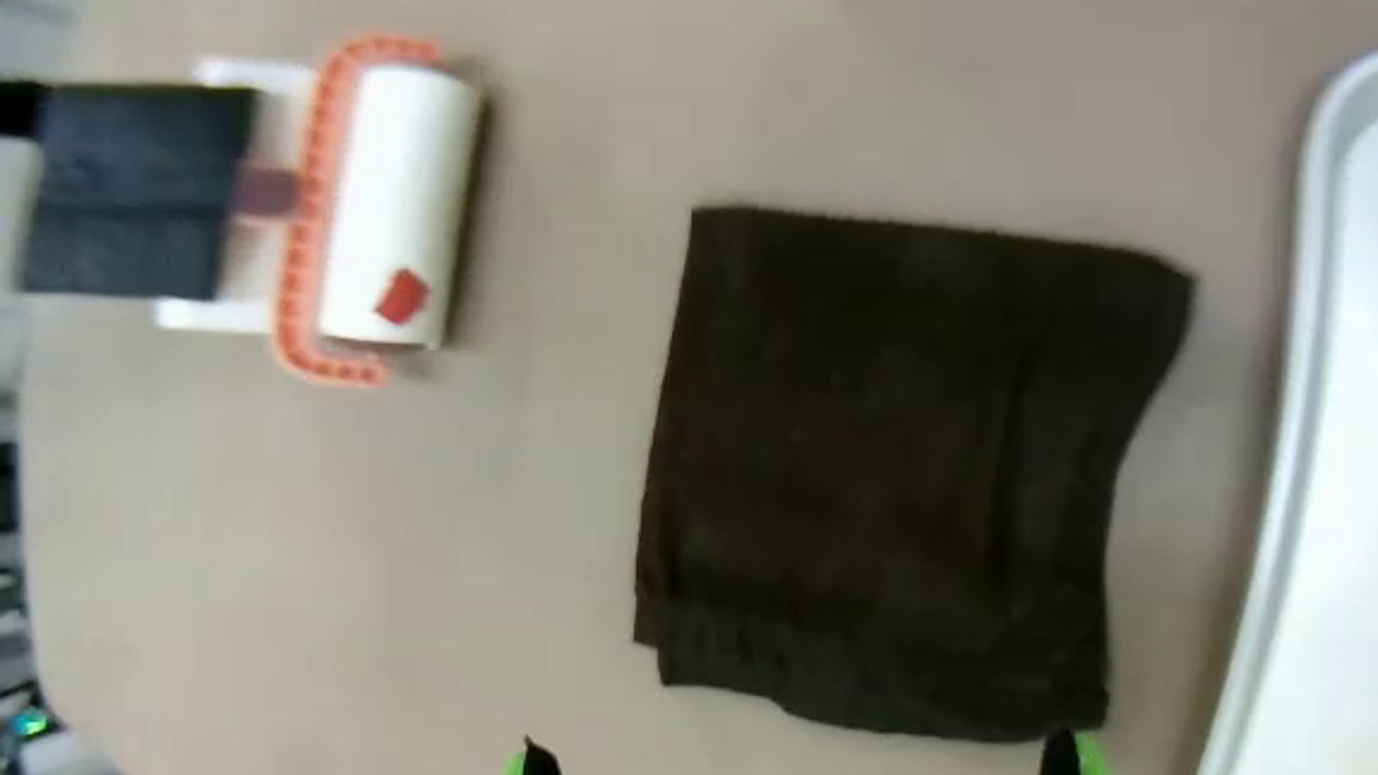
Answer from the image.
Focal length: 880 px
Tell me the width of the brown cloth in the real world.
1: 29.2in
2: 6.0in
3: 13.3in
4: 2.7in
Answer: 2
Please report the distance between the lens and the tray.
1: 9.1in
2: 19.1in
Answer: 1
